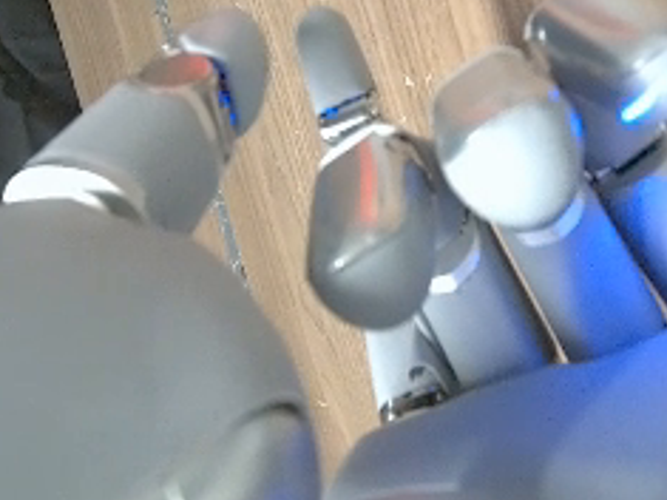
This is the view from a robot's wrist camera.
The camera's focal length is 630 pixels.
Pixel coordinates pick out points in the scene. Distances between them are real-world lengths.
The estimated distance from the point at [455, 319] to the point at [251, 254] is 34.0 cm.
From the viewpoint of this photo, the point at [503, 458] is 6.9 cm away.
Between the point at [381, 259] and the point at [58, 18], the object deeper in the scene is the point at [58, 18].
